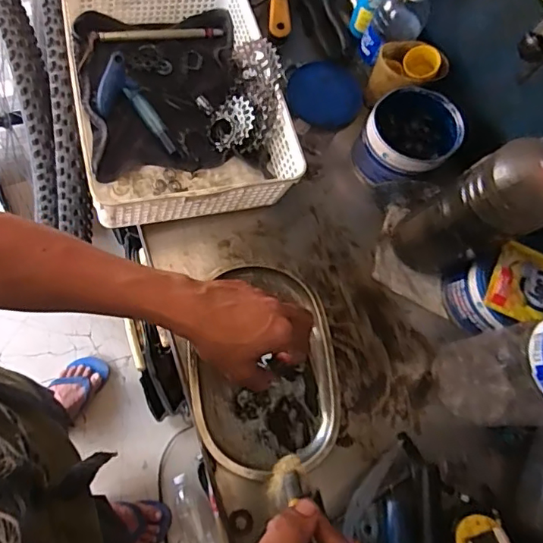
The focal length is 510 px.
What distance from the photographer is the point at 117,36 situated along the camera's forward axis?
653 millimetres

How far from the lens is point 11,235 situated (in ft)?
1.251

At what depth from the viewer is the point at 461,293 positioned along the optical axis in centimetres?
62.9

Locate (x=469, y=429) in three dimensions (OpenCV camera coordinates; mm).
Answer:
(202, 162, 644)

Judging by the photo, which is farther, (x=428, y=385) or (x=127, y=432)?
(x=127, y=432)

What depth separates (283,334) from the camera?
1.590ft

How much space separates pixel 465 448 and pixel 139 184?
464mm

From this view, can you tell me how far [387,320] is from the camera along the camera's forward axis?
646 millimetres

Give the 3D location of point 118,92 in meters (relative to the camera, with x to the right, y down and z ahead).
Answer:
(-0.200, -0.235, 0.622)

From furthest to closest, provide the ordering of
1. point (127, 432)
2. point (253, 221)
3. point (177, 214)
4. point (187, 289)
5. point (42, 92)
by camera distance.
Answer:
point (127, 432) > point (42, 92) > point (253, 221) > point (177, 214) > point (187, 289)

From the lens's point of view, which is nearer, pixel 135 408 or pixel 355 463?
pixel 355 463

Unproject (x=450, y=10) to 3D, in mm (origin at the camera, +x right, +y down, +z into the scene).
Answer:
(208, -317, 631)

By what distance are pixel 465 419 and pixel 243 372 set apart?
0.950 feet

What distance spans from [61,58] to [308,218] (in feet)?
1.712

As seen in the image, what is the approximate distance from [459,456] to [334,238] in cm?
26.2

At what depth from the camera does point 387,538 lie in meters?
0.578

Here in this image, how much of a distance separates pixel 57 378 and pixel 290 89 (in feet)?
3.226

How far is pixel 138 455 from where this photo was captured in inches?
51.72

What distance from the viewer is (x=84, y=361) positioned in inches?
52.50

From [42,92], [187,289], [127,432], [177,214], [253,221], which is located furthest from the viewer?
[127,432]

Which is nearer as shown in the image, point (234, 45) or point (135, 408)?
point (234, 45)

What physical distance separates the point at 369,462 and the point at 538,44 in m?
0.435

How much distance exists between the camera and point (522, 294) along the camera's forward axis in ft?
1.921
